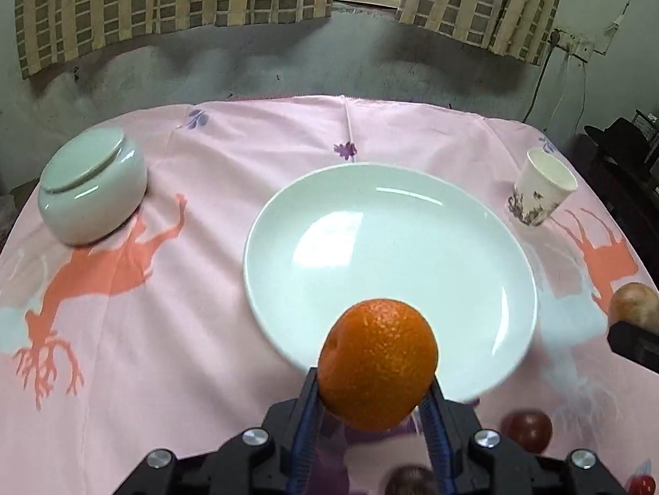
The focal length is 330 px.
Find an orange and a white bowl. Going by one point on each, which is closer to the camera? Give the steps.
Orange: at (380, 352), depth: about 9.4 cm
White bowl: at (113, 185), depth: about 23.6 cm
Comparison: 9.4 < 23.6
Closer to the camera: orange
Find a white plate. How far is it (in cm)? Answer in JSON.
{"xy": [350, 233], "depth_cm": 31.0}
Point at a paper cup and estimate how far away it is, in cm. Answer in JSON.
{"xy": [543, 185], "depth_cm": 31.3}
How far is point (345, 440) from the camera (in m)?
0.210
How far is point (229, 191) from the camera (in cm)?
31.5
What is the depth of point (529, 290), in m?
0.279
